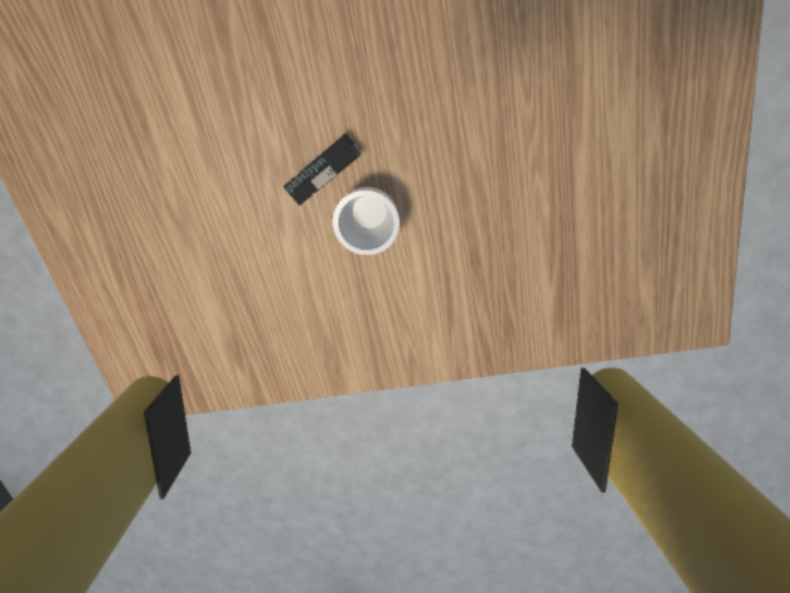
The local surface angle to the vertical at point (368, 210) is 90 deg.
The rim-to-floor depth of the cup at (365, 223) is 3.9 centimetres.
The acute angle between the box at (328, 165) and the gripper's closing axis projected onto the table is 37 deg.
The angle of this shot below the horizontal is 65 deg.
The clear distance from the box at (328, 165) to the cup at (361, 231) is 1.9 centimetres.
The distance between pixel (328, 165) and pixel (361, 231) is 6.9 centimetres.
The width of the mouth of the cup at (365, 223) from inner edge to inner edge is 4.9 centimetres.
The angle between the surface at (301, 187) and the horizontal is 0 deg.
